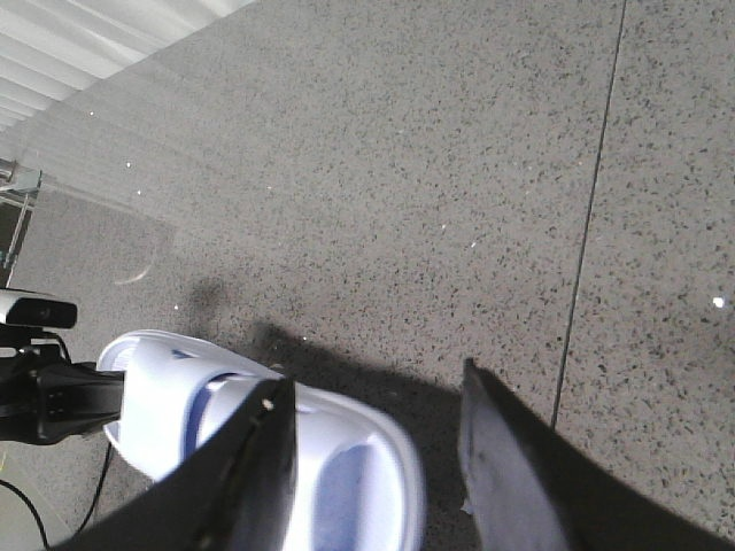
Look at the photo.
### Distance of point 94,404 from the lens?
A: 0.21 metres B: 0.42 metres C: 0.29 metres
B: 0.42 metres

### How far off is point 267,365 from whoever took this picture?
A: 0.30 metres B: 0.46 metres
B: 0.46 metres

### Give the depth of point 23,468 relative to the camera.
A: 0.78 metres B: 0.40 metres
A: 0.78 metres

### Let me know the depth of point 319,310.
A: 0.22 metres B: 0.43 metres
B: 0.43 metres

